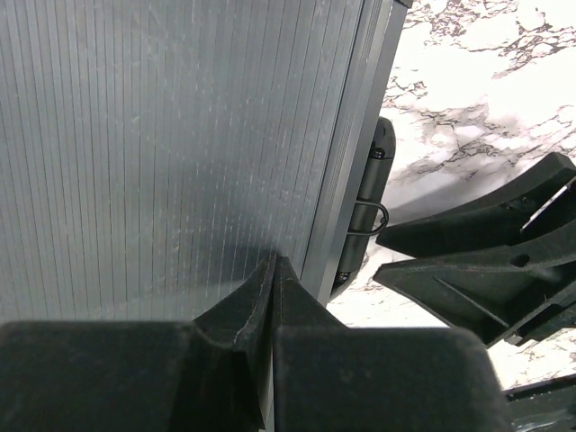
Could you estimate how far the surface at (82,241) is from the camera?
132 mm
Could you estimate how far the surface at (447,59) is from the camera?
229 mm
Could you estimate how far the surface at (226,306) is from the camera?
90 mm
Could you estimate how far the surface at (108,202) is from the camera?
127 mm
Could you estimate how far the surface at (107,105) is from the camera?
114 mm
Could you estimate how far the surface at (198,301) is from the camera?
152 mm
